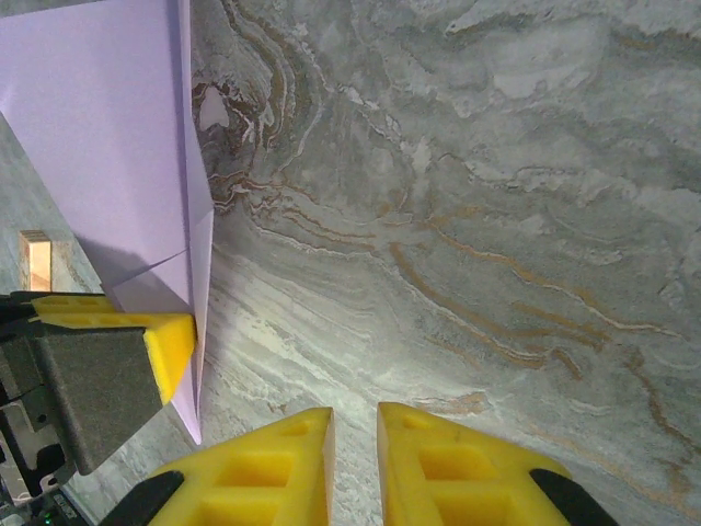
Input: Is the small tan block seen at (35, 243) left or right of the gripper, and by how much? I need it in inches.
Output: Should be 9.7 inches to the left.
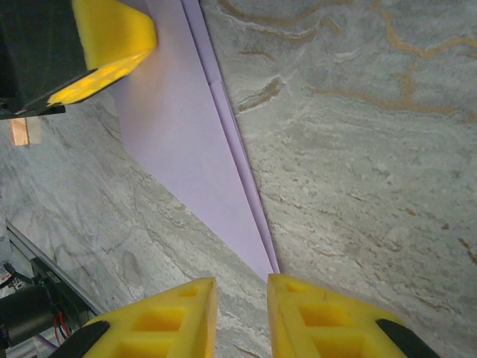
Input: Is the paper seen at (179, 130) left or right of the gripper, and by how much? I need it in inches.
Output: Should be 1.3 inches to the left.
